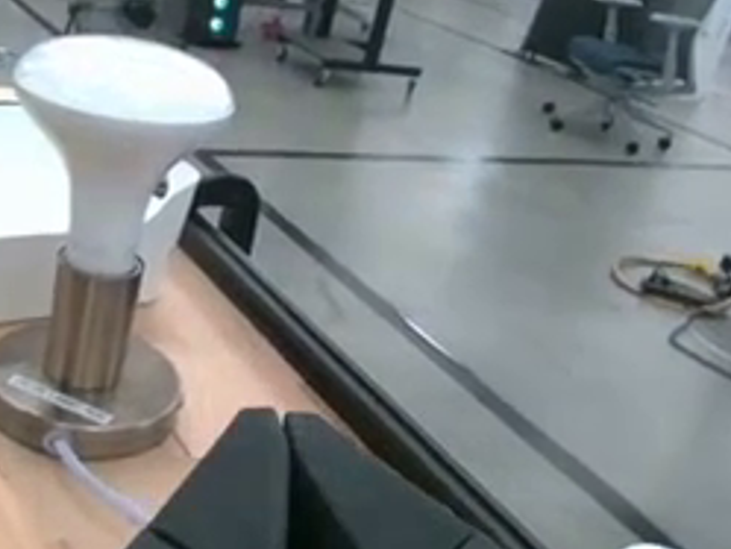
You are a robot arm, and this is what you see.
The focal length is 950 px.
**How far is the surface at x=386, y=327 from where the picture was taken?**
262.8 centimetres from the camera.

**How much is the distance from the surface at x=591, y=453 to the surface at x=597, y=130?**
308.7 centimetres or so.

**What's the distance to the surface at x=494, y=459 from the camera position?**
218.5 centimetres, roughly.

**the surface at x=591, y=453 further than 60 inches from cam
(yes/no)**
Yes.

